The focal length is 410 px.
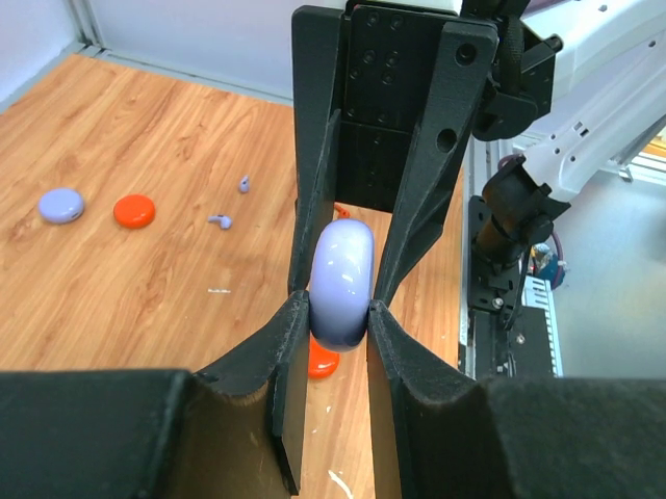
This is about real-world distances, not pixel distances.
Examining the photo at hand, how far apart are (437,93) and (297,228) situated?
78 millimetres

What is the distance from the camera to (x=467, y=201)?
63.7cm

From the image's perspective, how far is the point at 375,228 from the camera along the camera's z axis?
0.57m

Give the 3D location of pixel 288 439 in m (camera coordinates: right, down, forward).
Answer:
(-0.011, 0.042, 0.090)

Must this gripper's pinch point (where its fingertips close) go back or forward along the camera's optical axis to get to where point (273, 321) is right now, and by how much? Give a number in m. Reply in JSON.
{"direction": "back", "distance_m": 0.037}

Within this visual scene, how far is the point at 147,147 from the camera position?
0.60 m

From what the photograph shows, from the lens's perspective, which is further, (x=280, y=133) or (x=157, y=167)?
(x=280, y=133)

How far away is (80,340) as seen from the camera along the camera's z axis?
42.7 centimetres

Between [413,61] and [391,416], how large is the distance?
0.494 ft

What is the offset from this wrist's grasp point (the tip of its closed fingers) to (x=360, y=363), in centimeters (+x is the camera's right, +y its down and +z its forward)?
(2.5, 10.6, 31.0)

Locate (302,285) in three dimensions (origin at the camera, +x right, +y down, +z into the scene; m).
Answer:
(-0.016, 0.013, 0.171)

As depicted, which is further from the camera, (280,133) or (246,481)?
(280,133)

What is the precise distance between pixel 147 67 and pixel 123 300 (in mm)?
519

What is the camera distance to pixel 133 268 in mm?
485

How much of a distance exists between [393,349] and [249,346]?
33 mm

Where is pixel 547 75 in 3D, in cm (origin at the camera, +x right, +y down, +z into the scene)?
(14.2, -12.1, 27.4)

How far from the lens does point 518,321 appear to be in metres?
0.52

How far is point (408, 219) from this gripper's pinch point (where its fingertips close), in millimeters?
46

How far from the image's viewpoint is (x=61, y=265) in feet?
1.55

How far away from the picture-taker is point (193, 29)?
728 millimetres

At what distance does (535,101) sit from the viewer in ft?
0.92

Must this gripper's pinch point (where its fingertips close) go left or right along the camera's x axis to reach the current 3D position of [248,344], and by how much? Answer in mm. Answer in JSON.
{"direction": "left", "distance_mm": 21}

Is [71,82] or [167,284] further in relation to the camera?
[71,82]

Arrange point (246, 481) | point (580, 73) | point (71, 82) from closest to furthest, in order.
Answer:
point (246, 481)
point (580, 73)
point (71, 82)

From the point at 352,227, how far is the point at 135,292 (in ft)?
1.34

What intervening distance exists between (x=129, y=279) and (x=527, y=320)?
0.49 meters

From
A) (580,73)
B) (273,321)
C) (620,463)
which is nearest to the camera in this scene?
(620,463)
